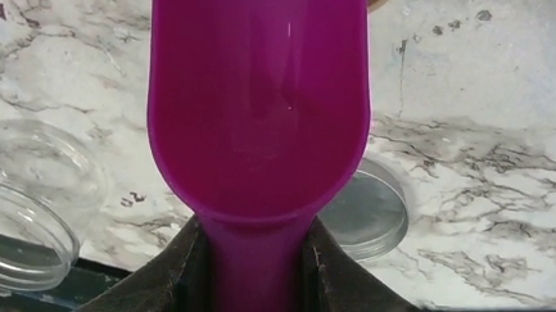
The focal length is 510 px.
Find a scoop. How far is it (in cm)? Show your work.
Position in the image: (258, 82)
Edge pixels: (153, 150), (362, 150)
Span in pixels = 362 - 153 = 209 px
Actual span ~ 5.2 cm
Distance = focal length * actual span / span in pixels = 510 * 5.2 / 209 = 12.7 cm
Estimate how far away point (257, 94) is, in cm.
13.6
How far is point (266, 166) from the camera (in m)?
0.13
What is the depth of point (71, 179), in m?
0.33
